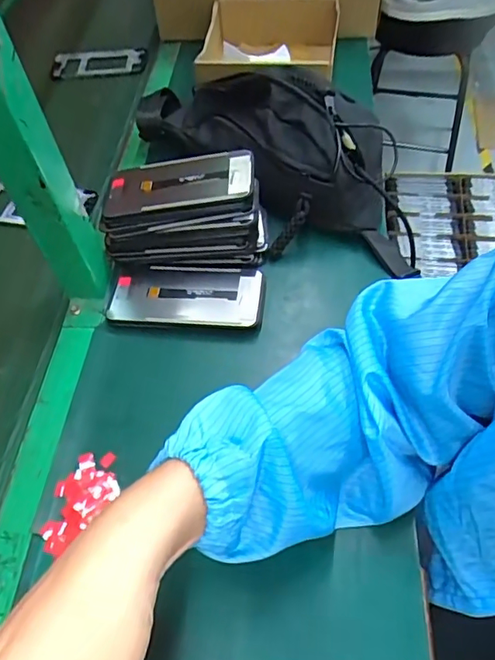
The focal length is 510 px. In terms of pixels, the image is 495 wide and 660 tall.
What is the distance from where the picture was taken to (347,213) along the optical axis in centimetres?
55.2

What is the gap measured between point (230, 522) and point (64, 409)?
26.1 centimetres

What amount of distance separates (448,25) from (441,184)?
490mm

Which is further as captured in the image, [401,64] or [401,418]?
[401,64]

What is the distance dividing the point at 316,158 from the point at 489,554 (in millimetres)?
395

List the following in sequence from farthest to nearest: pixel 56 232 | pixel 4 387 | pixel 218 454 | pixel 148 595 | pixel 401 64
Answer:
pixel 401 64
pixel 4 387
pixel 56 232
pixel 218 454
pixel 148 595

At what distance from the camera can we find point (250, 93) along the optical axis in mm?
578

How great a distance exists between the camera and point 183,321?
0.512 m

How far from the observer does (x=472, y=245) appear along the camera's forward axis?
1167 mm

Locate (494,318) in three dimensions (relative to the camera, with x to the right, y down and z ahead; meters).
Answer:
(0.145, -0.007, 0.300)

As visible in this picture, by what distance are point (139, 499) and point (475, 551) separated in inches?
8.76

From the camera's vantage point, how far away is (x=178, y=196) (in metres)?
0.510

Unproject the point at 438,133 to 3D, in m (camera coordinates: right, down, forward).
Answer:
(0.719, -0.737, 1.916)

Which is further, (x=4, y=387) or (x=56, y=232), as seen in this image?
(x=4, y=387)

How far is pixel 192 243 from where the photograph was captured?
1.759ft

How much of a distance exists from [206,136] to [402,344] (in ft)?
1.288

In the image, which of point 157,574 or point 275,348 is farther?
point 275,348

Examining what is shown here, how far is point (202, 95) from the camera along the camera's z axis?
0.641 meters

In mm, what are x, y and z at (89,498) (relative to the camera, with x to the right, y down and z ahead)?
(-130, 139, 420)

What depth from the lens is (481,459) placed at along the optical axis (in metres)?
0.308

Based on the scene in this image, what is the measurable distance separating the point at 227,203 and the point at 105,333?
18.1 centimetres

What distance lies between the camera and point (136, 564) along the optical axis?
25.2cm

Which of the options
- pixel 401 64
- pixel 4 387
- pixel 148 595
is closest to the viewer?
pixel 148 595
